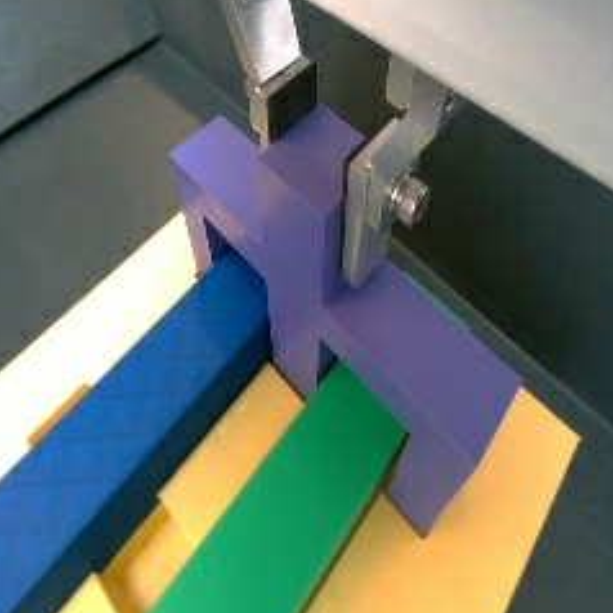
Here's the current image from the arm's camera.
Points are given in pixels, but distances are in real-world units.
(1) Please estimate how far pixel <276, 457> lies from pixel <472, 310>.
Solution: 19 centimeters
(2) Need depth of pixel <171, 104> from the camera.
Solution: 39 centimeters
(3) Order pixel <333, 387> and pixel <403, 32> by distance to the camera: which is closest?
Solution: Pixel <403, 32>
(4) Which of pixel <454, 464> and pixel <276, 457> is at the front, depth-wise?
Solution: Pixel <454, 464>
